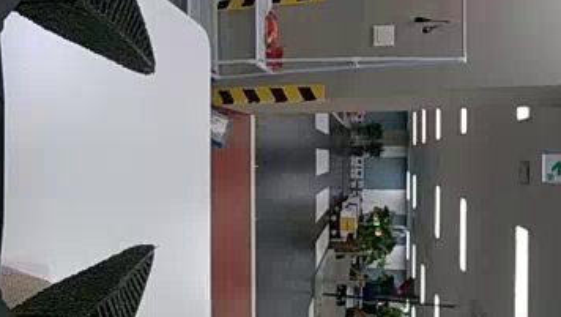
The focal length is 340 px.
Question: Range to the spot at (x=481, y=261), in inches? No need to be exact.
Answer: Approx. 198 in.

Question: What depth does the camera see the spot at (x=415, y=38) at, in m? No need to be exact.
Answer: Approx. 2.00 m.

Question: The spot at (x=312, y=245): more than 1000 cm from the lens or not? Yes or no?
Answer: No.

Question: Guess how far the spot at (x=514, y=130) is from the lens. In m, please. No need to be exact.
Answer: Approx. 3.85 m.

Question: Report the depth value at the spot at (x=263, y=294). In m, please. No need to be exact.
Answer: Approx. 3.62 m.

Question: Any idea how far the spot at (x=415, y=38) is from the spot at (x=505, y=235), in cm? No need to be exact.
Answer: Approx. 335 cm.

